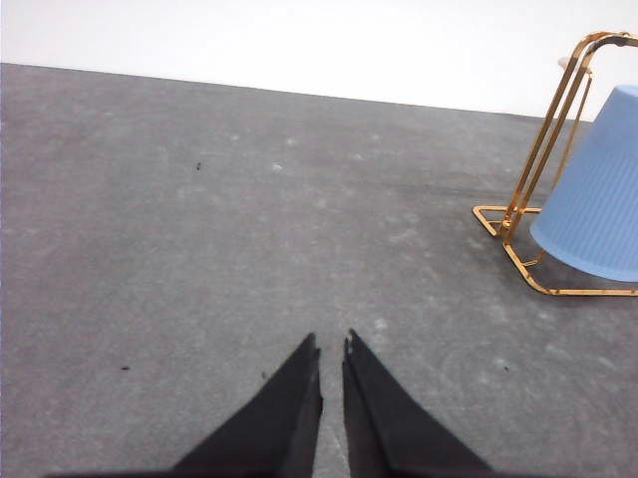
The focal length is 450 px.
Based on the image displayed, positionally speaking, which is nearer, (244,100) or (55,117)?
(55,117)

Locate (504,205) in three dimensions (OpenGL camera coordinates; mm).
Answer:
(177, 34, -465)

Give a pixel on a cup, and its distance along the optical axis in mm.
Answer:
[598, 190], 285 mm

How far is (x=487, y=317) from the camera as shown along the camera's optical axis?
1.036 ft

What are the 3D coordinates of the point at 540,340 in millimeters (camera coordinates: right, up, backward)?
(139, -68, -304)

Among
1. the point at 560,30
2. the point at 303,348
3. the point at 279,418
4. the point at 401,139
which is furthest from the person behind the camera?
the point at 560,30

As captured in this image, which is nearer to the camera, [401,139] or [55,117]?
[55,117]

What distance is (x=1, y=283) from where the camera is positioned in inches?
10.96

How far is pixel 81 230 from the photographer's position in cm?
33.3

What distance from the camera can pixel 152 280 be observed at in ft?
0.983

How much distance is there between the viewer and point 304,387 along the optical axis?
9.4 centimetres

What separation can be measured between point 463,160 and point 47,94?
1.682 ft

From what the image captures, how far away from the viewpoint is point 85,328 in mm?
259

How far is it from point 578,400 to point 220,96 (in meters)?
0.557

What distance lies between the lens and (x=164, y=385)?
0.235 m

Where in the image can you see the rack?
[553, 139]

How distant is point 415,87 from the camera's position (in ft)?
2.310

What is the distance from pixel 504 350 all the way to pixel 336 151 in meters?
0.309

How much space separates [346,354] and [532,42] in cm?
71.8
